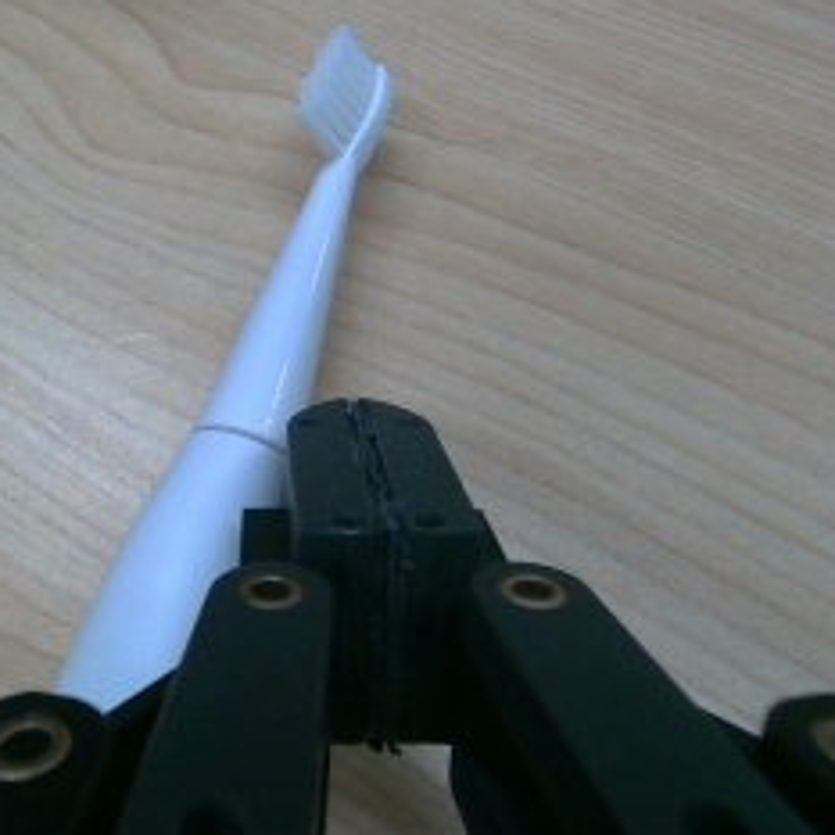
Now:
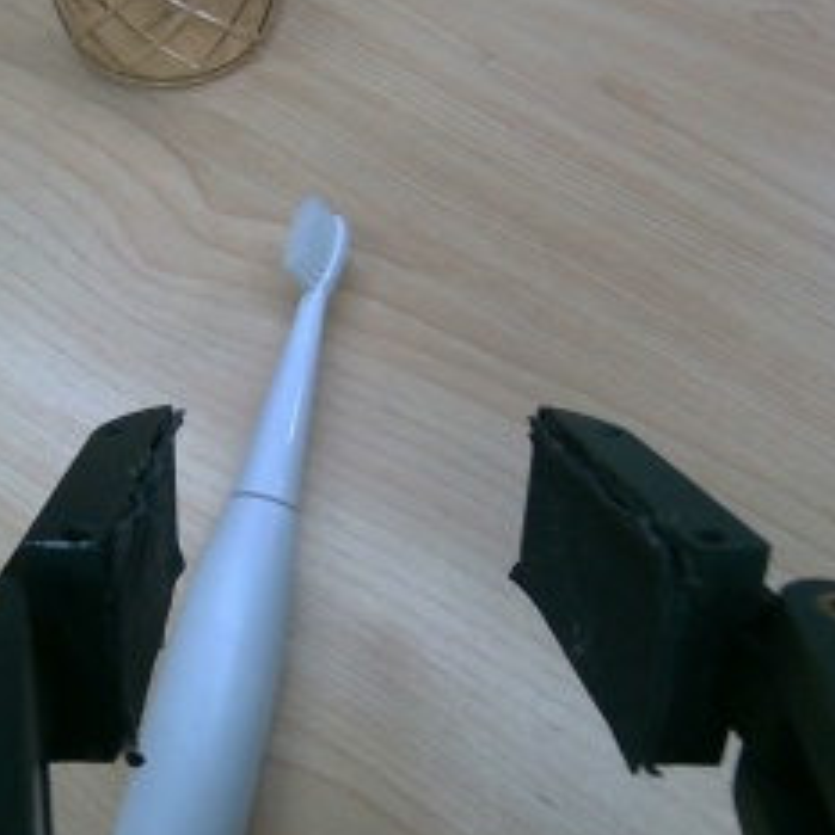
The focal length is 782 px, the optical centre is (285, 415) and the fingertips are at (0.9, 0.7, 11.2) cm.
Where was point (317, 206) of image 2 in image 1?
[346, 42]
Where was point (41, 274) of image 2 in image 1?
out of view
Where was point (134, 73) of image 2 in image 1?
out of view
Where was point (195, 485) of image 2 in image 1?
[135, 432]
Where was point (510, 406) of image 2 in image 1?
[607, 319]
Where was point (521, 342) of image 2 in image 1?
[621, 234]
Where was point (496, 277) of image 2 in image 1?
[580, 153]
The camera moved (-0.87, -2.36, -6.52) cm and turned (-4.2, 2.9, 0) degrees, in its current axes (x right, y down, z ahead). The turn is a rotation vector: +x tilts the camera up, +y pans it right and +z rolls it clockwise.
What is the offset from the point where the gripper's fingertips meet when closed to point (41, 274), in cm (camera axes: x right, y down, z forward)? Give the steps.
In image 1: out of view, so can't triangulate
Estimated depth ≈ 21.5 cm
Right of the camera = (x - centre x) * depth / focal length = (41 - 285) * 21.5 / 782 = -6.7 cm
Down from the camera = (y - centre y) * depth / focal length = (274 - 415) * 21.5 / 782 = -3.9 cm
Offset = (right, down, depth) - fingertips = (-6.7, -3.9, 21.5) - (0.9, 0.7, 11.2) = (-7.6, -4.6, 10.3) cm
Between the fingers? no
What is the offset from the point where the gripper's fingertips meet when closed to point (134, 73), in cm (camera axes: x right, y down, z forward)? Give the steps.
In image 1: out of view, so can't triangulate
Estimated depth ≈ 23.8 cm
Right of the camera = (x - centre x) * depth / focal length = (134 - 285) * 23.8 / 782 = -4.6 cm
Down from the camera = (y - centre y) * depth / focal length = (73 - 415) * 23.8 / 782 = -10.4 cm
Offset = (right, down, depth) - fingertips = (-4.6, -10.4, 23.8) - (0.9, 0.7, 11.2) = (-5.5, -11.1, 12.6) cm
Between the fingers? no
